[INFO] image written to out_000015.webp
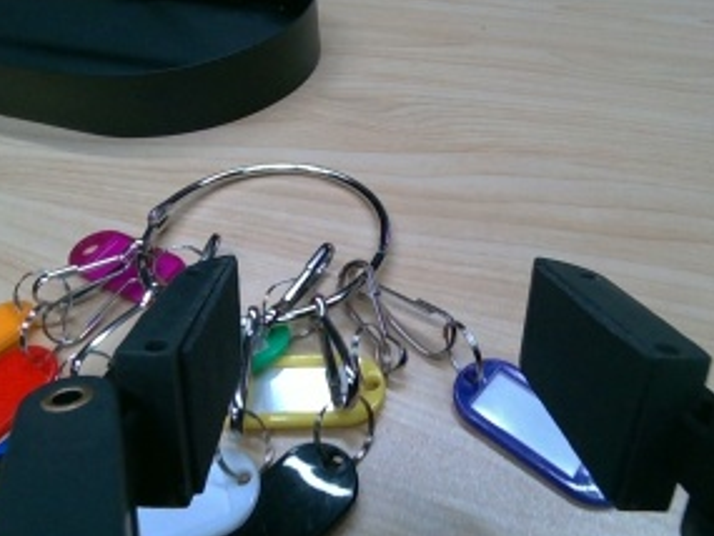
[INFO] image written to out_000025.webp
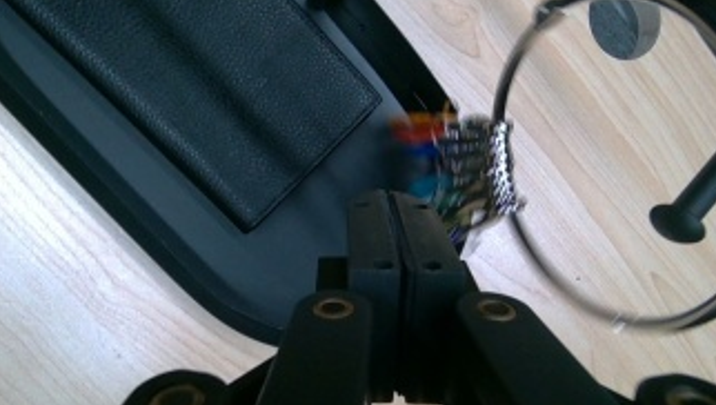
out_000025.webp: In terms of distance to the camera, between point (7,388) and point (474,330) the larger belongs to point (7,388).
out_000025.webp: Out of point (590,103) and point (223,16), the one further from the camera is point (590,103).
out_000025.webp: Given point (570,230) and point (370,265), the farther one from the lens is point (570,230).
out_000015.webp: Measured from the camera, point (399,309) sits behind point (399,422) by 25 millimetres.
